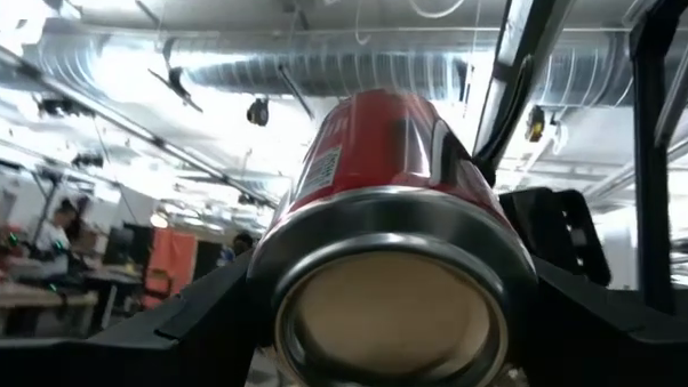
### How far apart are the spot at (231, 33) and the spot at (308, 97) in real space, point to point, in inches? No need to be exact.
Estimated: 28 in.

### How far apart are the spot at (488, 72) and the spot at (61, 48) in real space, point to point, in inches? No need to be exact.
Estimated: 128 in.

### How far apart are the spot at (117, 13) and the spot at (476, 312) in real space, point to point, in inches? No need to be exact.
Estimated: 141 in.

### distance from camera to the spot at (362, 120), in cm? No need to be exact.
That's 10 cm.

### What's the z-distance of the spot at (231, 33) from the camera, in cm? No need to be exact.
273 cm, roughly.

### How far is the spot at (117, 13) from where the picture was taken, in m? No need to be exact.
Around 2.86 m.

